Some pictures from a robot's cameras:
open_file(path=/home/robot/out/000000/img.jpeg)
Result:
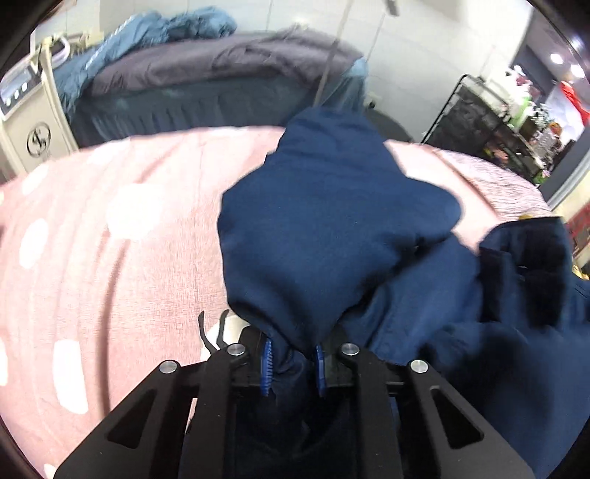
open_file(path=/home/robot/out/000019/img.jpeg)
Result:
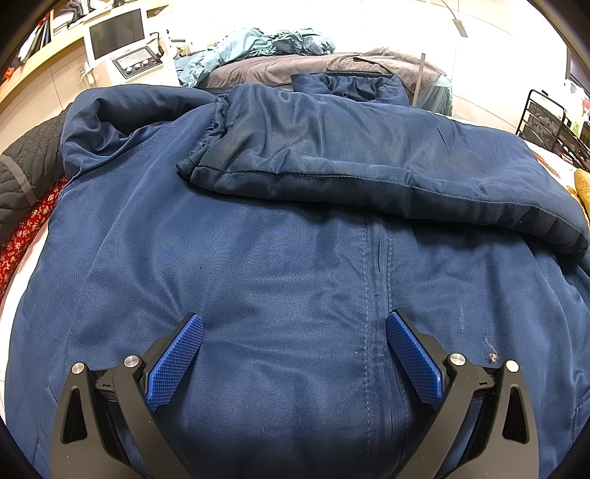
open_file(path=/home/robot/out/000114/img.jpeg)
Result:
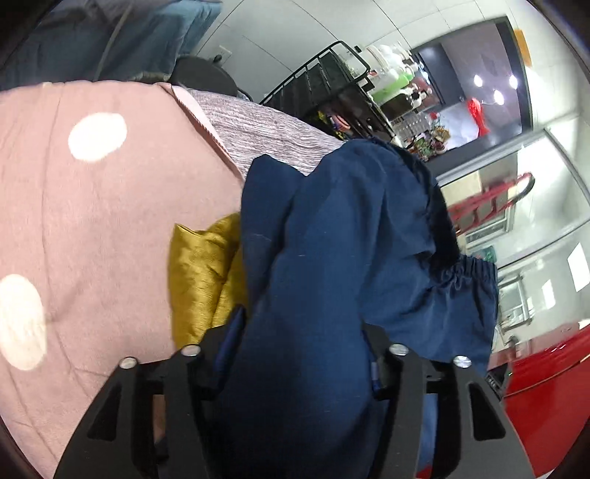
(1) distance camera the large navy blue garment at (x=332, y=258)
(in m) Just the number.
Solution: 0.094
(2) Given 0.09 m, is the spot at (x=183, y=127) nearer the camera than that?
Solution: no
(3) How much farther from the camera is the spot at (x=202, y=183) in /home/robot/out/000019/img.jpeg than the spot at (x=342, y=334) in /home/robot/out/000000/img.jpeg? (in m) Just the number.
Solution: 0.064
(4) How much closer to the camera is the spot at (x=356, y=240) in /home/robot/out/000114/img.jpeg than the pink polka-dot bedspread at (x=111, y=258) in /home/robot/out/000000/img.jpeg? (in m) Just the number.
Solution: 0.049
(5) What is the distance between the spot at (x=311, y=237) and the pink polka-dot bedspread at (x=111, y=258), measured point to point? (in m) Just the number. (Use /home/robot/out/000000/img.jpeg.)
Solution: 0.188
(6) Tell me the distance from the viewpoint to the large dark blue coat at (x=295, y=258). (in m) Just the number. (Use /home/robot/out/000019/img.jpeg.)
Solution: 0.125
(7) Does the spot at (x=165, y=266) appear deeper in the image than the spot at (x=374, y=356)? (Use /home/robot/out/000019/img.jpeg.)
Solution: yes
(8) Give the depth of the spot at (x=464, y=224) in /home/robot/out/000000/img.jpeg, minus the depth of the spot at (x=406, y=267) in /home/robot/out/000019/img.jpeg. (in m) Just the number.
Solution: 0.157
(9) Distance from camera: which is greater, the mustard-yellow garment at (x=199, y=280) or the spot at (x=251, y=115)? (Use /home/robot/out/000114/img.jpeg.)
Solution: spot at (x=251, y=115)
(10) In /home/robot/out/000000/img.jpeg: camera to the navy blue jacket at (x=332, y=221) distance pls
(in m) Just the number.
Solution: 0.127
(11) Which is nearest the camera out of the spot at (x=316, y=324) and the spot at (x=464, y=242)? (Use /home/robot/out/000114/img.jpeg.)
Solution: spot at (x=316, y=324)
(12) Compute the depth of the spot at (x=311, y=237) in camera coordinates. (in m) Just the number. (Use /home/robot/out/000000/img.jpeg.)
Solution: 0.116
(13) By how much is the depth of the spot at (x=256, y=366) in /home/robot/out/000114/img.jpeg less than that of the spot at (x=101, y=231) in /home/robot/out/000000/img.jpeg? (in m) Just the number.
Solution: 0.104
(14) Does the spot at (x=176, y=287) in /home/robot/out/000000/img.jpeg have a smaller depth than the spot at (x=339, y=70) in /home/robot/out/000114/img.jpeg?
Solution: yes
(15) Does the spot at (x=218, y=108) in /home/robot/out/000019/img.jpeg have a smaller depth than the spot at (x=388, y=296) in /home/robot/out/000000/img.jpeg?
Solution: no
